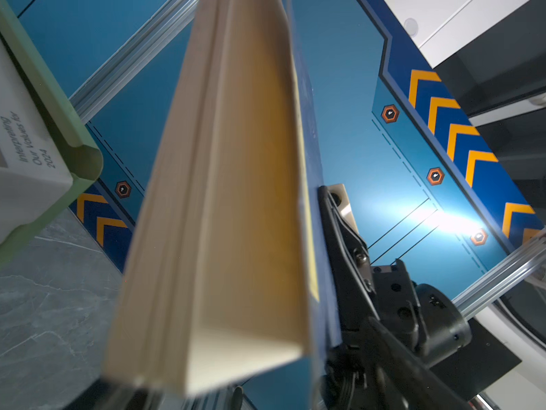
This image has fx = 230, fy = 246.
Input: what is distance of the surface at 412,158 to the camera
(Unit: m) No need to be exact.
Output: Estimated at 0.62 metres.
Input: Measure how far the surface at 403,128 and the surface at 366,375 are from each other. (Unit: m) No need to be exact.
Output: I'd say 0.66 metres.
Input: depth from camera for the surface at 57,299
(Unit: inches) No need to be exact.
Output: Looks like 16 inches.
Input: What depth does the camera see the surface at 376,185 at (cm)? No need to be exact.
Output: 62 centimetres.
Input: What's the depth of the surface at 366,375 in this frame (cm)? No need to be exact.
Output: Approximately 9 centimetres.
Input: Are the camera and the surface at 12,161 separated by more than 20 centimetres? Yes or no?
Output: no
